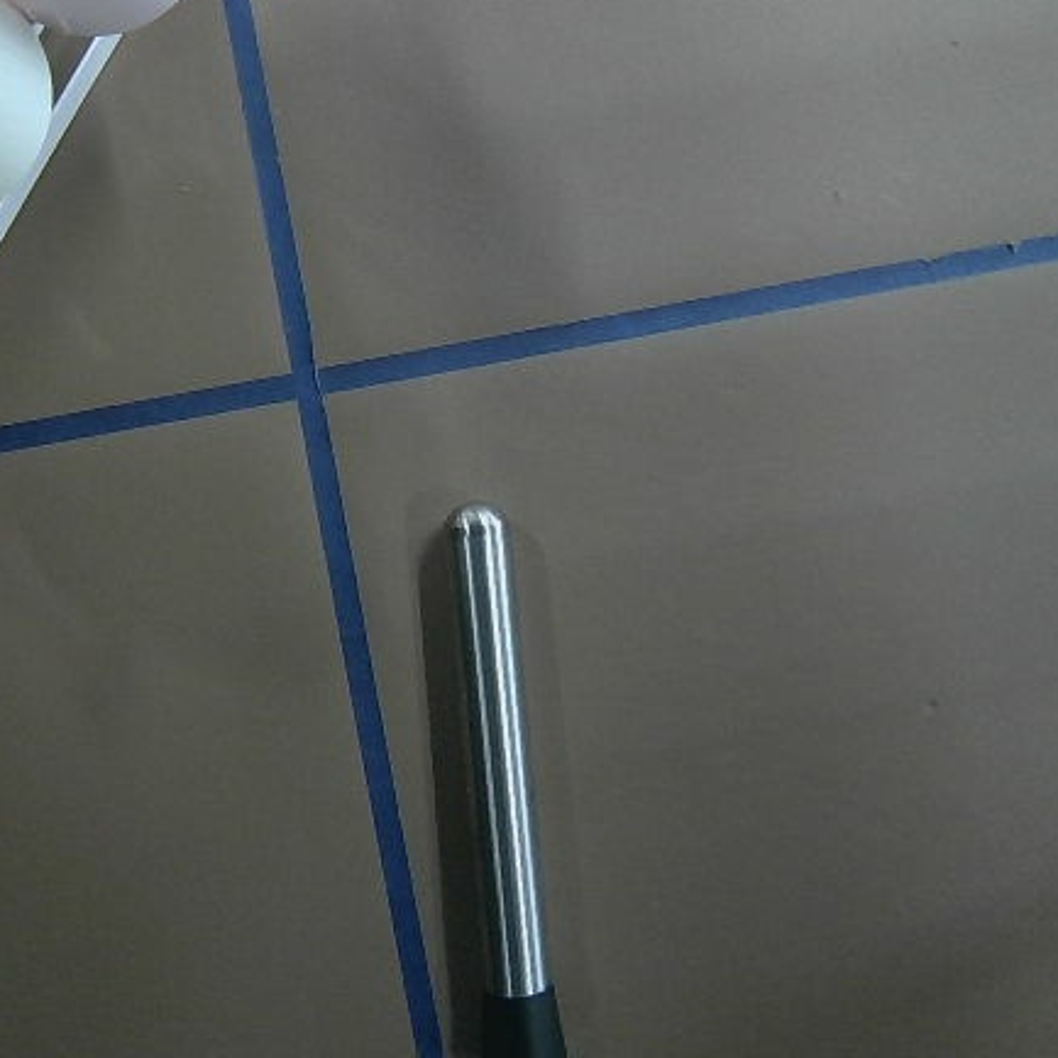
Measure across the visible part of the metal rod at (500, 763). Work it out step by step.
True span: about 17.3 cm
Opposite edges: (477, 505), (521, 995)
Apparent span = sqrt((521 - 477)^2 + (995 - 505)^2) = 492 px
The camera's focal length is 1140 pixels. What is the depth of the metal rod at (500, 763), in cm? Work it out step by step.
Distance from the camera = focal length * true span / apparent span = 1140 * 17.3 / 492 = 40.1 cm
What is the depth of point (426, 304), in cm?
41.9
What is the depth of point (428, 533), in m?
0.419
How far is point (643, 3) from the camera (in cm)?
41.8
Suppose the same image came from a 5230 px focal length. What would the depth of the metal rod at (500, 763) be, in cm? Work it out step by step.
Distance from the camera = focal length * true span / apparent span = 5230 * 17.3 / 492 = 183.9 cm
